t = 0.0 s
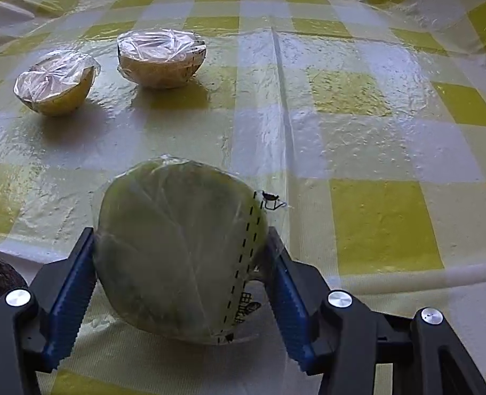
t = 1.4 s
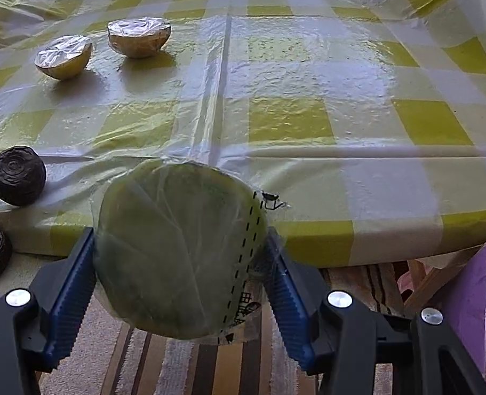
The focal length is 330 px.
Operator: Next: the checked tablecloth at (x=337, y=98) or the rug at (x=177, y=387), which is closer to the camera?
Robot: the rug
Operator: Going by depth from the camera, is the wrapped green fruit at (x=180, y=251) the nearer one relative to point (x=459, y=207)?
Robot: yes
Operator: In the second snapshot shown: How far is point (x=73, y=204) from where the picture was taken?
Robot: 17.8 cm
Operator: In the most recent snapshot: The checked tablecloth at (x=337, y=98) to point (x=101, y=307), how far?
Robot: 21.3 cm
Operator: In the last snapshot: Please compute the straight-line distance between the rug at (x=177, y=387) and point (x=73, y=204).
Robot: 12.3 cm
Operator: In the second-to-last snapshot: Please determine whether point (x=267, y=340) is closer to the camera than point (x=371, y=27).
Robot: yes
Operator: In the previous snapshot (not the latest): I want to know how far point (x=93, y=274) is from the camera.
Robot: 10.1 cm
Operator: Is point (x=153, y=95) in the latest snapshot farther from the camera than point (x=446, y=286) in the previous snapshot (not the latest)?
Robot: yes
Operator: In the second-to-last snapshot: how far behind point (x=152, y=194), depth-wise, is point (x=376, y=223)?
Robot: 5.2 cm
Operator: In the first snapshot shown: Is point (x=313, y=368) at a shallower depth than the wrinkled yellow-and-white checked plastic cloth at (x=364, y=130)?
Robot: yes
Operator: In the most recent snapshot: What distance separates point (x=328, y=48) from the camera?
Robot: 29.2 cm
